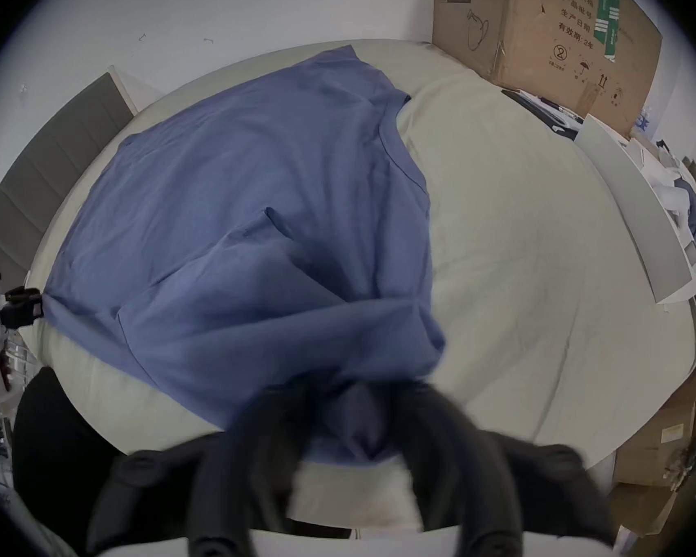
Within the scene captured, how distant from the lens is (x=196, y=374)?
10.9 centimetres

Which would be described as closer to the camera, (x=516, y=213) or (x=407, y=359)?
(x=407, y=359)

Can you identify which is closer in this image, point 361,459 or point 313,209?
point 361,459

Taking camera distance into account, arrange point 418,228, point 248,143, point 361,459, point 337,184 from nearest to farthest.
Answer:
point 361,459 → point 418,228 → point 337,184 → point 248,143

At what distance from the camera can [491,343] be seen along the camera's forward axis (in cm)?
11.0

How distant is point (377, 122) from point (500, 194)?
0.136 metres

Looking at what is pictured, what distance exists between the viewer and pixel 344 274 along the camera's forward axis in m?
0.137

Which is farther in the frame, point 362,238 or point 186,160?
point 186,160

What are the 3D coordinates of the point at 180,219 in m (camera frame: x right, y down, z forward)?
(-0.154, -0.055, 0.174)

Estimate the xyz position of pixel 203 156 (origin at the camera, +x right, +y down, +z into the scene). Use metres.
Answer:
(-0.164, -0.138, 0.206)

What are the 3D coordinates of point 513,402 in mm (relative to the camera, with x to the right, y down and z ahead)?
(90, 68, 94)

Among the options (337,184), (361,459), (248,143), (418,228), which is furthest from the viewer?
(248,143)

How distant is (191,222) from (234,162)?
7.3 cm

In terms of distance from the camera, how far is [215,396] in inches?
4.29

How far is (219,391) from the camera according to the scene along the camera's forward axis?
0.358 ft

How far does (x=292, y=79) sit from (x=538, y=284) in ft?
1.355

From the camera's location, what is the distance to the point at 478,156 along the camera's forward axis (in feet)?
0.579

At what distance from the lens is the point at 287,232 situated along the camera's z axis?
0.153 m

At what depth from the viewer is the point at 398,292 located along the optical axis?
4.91 inches

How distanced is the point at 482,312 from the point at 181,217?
0.819 ft

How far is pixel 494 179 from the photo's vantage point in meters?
0.163

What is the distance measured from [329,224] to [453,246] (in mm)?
82

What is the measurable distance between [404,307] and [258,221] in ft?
0.373
